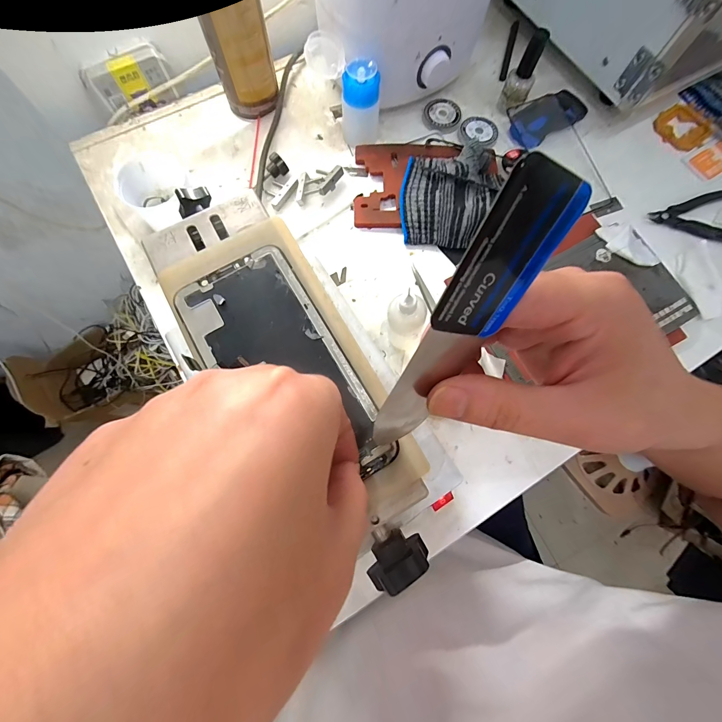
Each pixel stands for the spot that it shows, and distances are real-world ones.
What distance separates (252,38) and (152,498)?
1.503 feet

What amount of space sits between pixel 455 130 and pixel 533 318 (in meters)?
0.39

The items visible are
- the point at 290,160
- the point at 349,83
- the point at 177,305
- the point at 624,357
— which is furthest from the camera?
the point at 290,160

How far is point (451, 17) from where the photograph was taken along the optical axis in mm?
327

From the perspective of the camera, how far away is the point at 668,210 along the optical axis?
37.1cm

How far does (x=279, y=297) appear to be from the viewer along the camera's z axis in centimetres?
17.9

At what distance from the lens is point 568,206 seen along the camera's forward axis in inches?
3.79

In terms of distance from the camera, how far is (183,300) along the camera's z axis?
0.18 metres

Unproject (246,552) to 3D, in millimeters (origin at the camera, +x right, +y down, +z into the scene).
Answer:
(-22, 37, 62)

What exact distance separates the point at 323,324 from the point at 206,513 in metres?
0.12

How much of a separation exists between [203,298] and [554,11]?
55.4 cm

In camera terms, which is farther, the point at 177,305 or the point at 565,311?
the point at 177,305

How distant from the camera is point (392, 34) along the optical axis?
13.00 inches

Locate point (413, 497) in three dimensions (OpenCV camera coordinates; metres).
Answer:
(0.026, 0.067, 0.159)

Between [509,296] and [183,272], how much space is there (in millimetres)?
172

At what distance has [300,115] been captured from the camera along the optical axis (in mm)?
402

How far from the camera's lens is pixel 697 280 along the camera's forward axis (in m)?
0.34

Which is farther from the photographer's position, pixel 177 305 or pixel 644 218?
pixel 644 218

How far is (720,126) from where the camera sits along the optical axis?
396mm

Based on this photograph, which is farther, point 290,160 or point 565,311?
point 290,160

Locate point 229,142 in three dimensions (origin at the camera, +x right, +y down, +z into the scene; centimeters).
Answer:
(-15.7, -26.1, 38.5)

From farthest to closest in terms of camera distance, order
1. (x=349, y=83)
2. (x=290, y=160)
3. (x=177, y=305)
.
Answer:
(x=290, y=160)
(x=349, y=83)
(x=177, y=305)

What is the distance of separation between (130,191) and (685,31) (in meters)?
0.56
